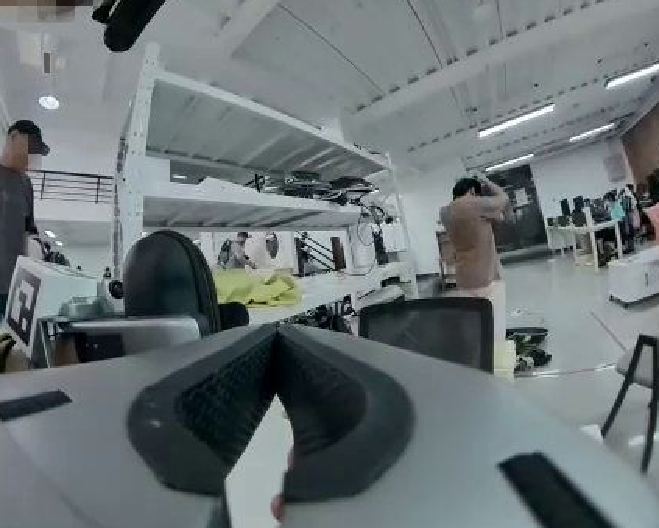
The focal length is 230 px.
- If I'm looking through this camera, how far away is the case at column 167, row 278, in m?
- around 0.127 m
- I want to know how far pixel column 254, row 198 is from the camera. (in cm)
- around 81.6 cm
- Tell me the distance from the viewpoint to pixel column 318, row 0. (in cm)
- around 110.0 cm
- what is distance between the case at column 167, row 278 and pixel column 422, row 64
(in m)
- around 3.113 m
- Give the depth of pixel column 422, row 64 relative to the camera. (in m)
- around 2.028 m
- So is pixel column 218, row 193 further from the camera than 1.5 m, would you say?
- no
